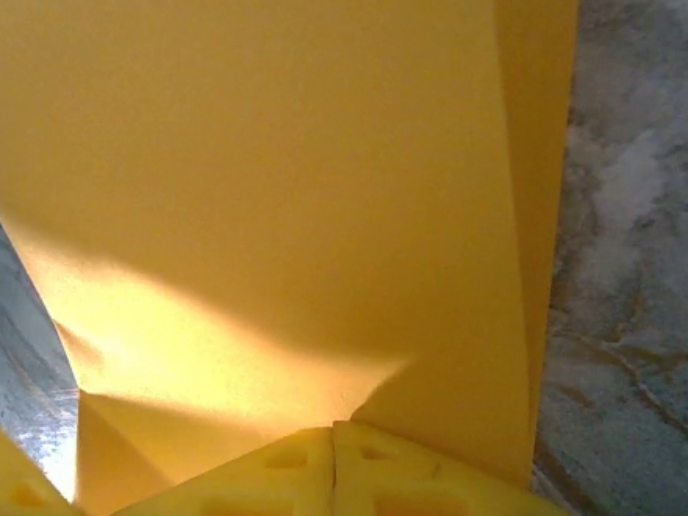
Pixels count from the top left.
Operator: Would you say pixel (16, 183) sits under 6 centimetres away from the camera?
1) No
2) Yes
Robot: 1
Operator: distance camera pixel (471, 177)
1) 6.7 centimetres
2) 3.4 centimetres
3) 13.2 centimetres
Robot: 1
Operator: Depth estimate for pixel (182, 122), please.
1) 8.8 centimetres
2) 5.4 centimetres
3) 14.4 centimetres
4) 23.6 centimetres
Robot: 1
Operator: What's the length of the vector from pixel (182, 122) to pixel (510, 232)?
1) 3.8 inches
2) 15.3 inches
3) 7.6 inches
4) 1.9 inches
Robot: 4
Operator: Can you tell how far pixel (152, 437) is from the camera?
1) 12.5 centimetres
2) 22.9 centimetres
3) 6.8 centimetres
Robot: 1
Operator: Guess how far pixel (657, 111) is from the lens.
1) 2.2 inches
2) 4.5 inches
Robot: 1
